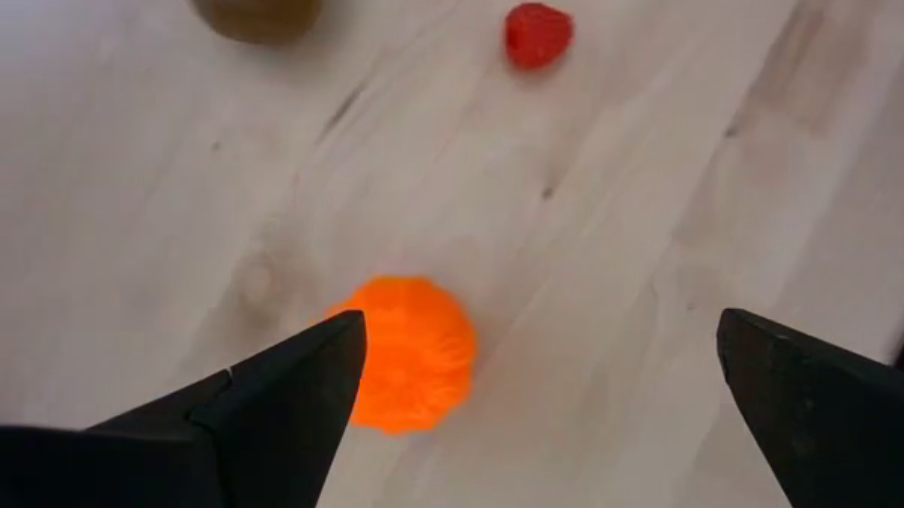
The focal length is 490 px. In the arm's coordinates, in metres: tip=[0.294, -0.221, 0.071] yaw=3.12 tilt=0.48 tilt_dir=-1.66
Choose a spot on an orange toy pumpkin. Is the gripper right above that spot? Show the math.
Orange toy pumpkin: pixel (422, 337)
Where the gripper would land: (504, 322)
Error right in the image ~ -0.028 m
Error up in the image ~ -0.004 m
Image right, in the arm's axes = (cos(yaw), sin(yaw)) = (cos(3.12), sin(3.12)) = (-1.000, 0.022)
Image up, in the arm's axes = (-sin(yaw), cos(yaw)) = (-0.022, -1.000)
Move = error right * image right + error up * image up = -0.028 * (-1.000, 0.022) + (-0.004) * (-0.022, -1.000) = (0.028, 0.003) m
New position = tip + move = (0.294, -0.221) + (0.028, 0.003) = (0.322, -0.218) m
Length of the move = sqrt(0.028**2 + 0.003**2) = 0.028 m
Lined up (within 0.02 m)? 0.028 >= 0.02, so no
